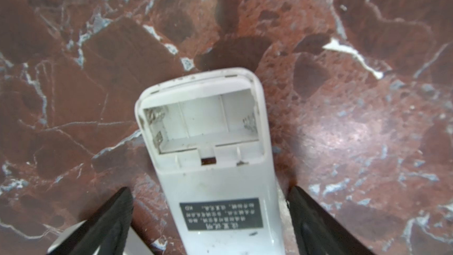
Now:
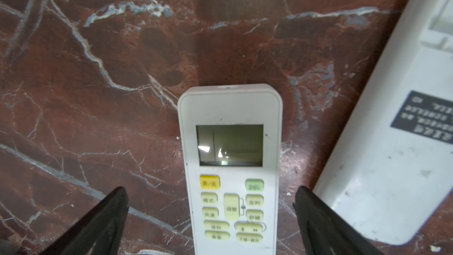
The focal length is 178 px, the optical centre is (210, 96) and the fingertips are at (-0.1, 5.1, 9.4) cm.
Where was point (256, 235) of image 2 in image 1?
out of view
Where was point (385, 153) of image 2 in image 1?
[203, 249]
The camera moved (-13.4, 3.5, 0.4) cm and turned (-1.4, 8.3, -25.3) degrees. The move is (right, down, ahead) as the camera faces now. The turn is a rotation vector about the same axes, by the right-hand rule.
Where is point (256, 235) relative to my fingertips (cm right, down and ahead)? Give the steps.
Match in image 1: out of view, so can't triangulate
Depth ≈ 11.3 cm
Right of the camera ≈ 2.9 cm
Down from the camera ≈ 8.3 cm
Offset = (right, down, depth) - fingertips = (2.9, 8.3, 11.3) - (-0.1, 5.1, 9.4) = (3.0, 3.2, 1.9) cm
Would closing now pinch that exact spot? no
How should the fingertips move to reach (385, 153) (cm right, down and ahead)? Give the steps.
Match in image 1: (203, 249)
Lens distortion: small
With the camera's turn undone = (203, 249) rotated by (1.4, -8.3, 25.3) degrees = (112, 225)
Disparity in x = 112 - 385 = -273 px
Pixels from centre = 112 - 210 = -98 px
Depth = (focal length × move right - pixels from centre × move ahead) / disparity = (178 × (-13.4) - (-98) × 0.4) / (-273) = (-2385.2 - (-39.2)) / (-273) = -2346 / (-273) = 8.6 cm
Right of the camera ≈ 8.5 cm
Down from the camera ≈ 2.6 cm
Offset = (right, down, depth) - fingertips = (8.5, 2.6, 8.6) - (-0.1, 5.1, 9.4) = (8.6, -2.5, -0.8) cm
Would closing now pinch that exact spot? no
